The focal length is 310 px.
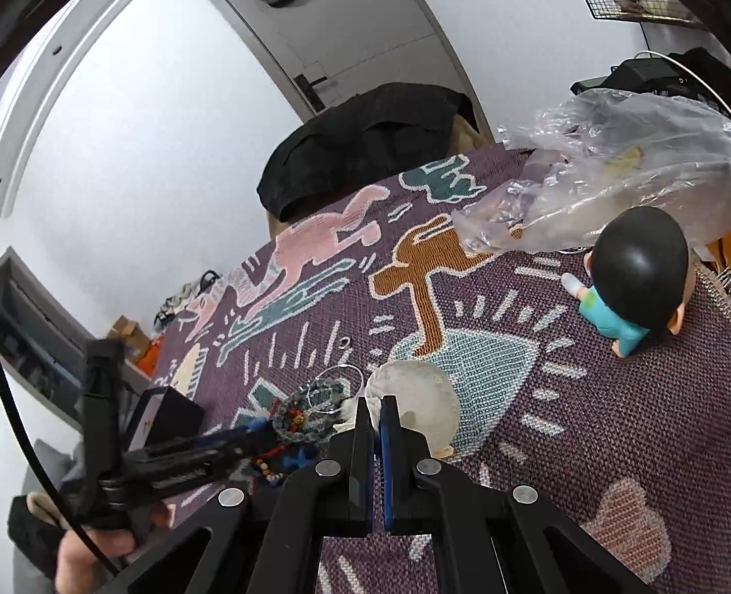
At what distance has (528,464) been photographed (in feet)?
0.44

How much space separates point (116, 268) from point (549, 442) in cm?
258.3

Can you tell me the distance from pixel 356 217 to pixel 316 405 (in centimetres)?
29.0

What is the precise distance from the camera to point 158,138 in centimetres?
133.2

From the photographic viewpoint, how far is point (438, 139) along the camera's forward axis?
52.0 centimetres

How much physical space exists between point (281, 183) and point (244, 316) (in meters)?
0.34

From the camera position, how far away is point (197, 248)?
5.895 ft

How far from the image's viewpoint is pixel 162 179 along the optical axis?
148.8 centimetres

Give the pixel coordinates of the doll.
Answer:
[640, 267]

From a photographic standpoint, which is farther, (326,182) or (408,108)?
(326,182)

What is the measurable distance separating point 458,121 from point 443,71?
3.786 feet

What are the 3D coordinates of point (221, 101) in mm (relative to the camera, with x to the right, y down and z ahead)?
(-763, -1060, 1290)

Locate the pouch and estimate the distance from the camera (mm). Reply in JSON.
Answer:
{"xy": [420, 398], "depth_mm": 133}

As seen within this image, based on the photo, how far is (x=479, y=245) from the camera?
28.6 cm

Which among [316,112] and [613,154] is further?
[316,112]

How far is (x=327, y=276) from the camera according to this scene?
394 mm

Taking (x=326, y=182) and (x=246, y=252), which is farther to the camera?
(x=246, y=252)

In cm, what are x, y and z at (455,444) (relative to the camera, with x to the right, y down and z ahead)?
(5.5, 8.9, 16.7)

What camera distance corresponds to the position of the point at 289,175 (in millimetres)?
636
